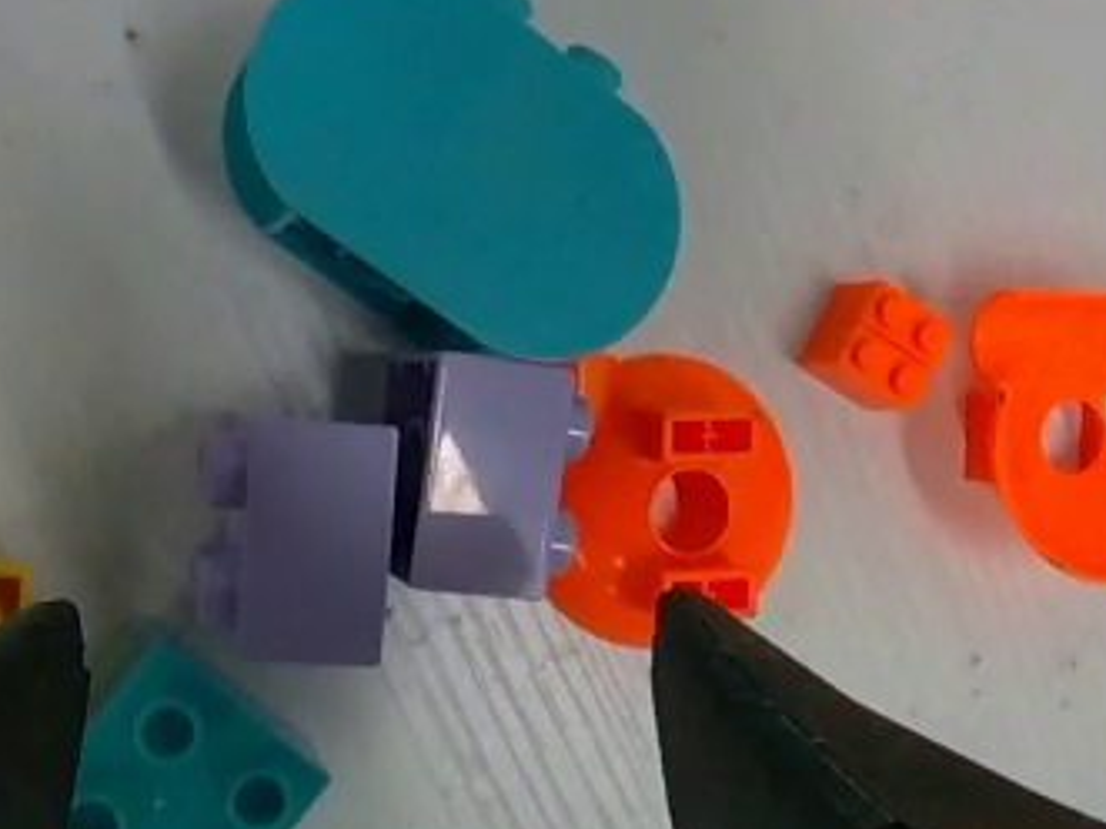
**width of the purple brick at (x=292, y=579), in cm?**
2.3

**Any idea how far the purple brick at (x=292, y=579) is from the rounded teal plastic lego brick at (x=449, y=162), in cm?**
5.7

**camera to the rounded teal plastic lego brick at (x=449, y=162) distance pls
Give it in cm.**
16.9

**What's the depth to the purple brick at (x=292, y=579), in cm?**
17.0

